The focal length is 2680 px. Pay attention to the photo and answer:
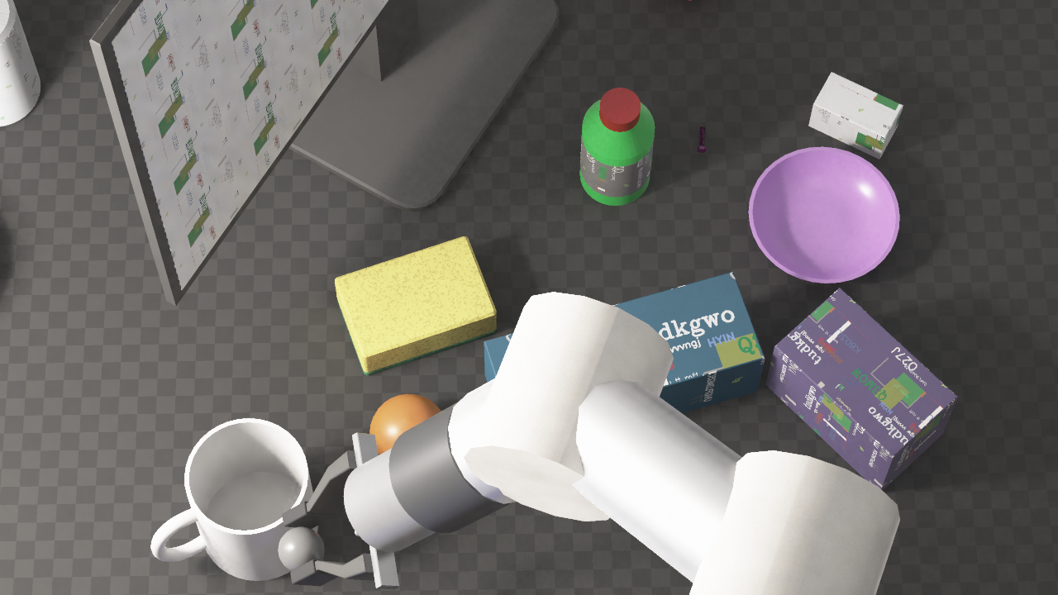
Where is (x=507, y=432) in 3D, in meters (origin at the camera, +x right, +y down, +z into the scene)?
(-0.013, 0.079, 1.562)

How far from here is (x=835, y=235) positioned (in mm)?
2038

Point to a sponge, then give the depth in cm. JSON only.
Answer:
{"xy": [416, 306], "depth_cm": 197.5}

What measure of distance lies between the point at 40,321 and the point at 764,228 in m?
0.550

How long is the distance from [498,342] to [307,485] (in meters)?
0.184

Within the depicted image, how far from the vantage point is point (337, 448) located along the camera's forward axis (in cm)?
197.2

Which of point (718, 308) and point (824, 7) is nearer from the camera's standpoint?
point (718, 308)

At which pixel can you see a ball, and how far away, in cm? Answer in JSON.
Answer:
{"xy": [300, 547], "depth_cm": 177.5}

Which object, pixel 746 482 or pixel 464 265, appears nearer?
pixel 746 482

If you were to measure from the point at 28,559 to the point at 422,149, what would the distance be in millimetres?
431

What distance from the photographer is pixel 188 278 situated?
6.137 ft

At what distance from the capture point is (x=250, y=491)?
195.4 centimetres

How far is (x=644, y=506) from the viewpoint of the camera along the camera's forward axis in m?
1.517

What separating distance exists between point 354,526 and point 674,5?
1.983ft

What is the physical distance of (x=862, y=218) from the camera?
2.043m

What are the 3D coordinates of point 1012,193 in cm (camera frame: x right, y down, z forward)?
(37.1, -8.0, 205.8)

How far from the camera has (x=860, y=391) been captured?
6.266 ft

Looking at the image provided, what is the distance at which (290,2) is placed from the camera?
5.843 ft

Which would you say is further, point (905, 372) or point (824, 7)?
point (824, 7)
